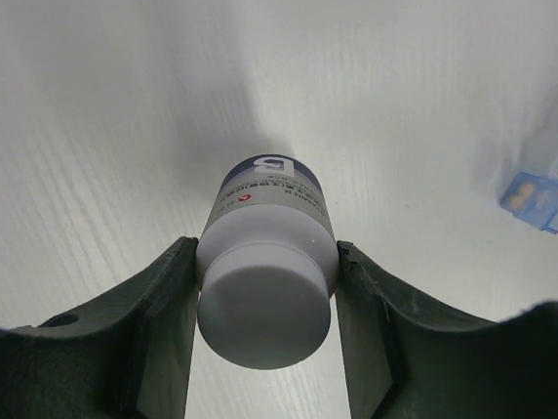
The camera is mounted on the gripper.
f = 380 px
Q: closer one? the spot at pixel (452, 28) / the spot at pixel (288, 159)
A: The spot at pixel (288, 159).
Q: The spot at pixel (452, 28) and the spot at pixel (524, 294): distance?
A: 20.5 cm.
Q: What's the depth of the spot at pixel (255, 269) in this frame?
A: 10.2 cm.
